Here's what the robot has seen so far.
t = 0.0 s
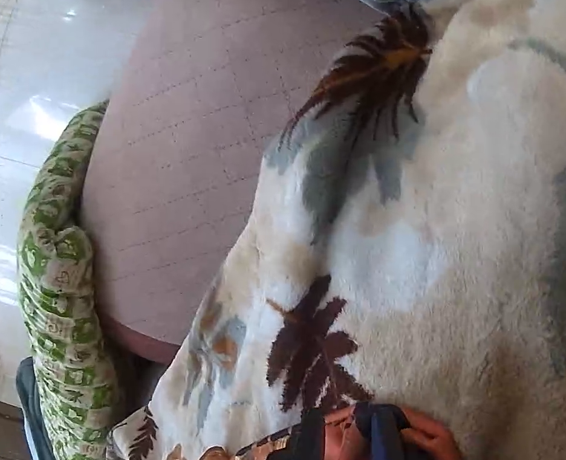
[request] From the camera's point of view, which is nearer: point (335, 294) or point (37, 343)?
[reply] point (335, 294)
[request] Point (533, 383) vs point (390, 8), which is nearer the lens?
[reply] point (533, 383)
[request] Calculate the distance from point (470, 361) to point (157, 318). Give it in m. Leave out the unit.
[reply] 0.400
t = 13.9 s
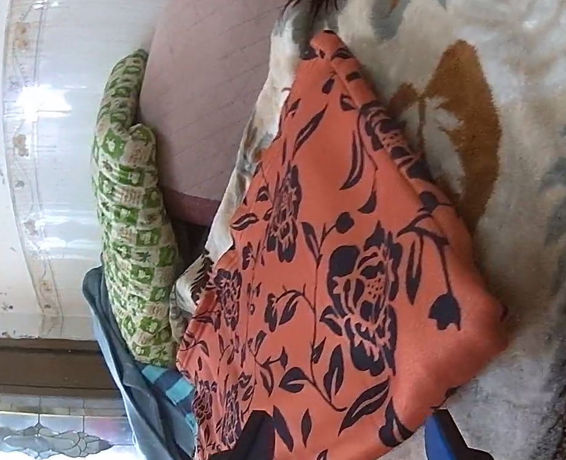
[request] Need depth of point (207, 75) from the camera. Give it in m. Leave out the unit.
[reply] 0.495
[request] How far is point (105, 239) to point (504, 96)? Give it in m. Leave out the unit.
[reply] 0.689
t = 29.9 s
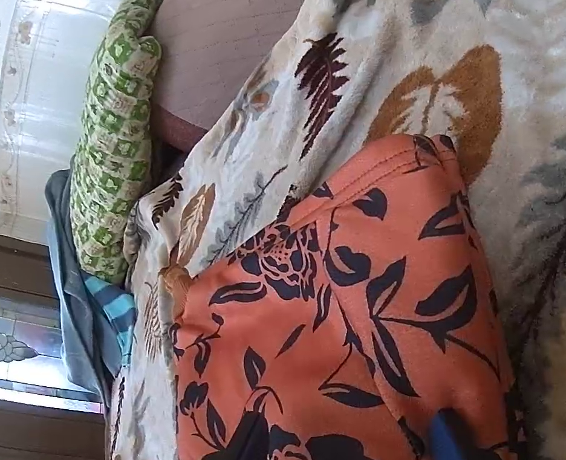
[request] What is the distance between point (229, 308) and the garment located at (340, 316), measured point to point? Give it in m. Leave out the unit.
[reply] 0.098
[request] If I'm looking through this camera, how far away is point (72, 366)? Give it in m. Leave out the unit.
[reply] 0.737
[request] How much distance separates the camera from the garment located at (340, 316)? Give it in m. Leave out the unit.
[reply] 0.148
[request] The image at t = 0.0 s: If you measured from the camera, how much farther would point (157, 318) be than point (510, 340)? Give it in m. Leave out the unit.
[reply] 0.348
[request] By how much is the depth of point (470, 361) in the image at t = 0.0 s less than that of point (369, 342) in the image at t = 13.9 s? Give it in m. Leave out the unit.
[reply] 0.076
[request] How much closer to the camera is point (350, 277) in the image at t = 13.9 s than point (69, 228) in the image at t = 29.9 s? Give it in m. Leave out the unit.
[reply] 0.587
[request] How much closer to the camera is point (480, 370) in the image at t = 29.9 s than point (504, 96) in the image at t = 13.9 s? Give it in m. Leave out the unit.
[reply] 0.036
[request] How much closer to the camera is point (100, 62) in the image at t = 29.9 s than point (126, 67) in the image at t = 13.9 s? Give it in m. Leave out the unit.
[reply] 0.149
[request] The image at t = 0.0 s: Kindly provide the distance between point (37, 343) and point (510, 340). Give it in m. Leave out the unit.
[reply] 0.498
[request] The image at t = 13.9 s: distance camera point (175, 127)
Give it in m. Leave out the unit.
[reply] 0.554
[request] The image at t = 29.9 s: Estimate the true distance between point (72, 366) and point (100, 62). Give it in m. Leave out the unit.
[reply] 0.646
